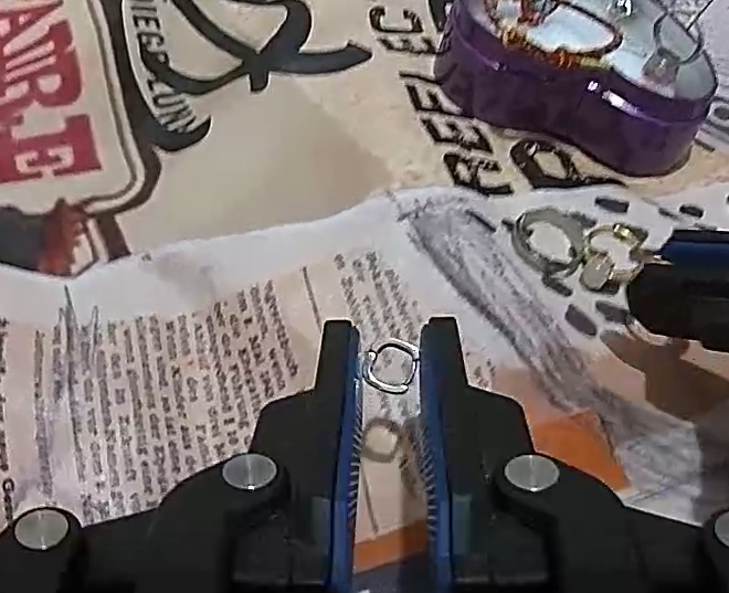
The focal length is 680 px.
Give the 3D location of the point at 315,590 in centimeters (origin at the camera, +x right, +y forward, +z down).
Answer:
(-0.6, 7.4, 3.5)

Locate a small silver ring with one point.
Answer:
(392, 363)

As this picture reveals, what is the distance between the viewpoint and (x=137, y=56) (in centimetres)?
24.5

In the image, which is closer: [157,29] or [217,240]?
[217,240]

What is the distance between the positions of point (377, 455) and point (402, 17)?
0.611 feet

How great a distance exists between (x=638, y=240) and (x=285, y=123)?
12.0 centimetres

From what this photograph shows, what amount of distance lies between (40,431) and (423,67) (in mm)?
180

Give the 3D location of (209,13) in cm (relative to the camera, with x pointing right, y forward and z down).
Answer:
(-7.0, 27.8, -12.3)

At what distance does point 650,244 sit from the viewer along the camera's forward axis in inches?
7.76

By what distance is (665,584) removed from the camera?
68 millimetres

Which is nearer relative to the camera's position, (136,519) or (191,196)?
(136,519)

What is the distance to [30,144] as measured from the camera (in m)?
0.21

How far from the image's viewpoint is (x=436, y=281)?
178 mm

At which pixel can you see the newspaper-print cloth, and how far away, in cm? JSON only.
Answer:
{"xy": [170, 342], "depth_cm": 17.5}

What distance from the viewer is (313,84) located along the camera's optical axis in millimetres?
228

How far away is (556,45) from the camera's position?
0.708 feet

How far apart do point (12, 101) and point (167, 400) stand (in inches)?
5.10

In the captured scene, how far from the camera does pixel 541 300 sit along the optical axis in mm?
180

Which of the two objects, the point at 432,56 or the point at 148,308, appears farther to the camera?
the point at 432,56
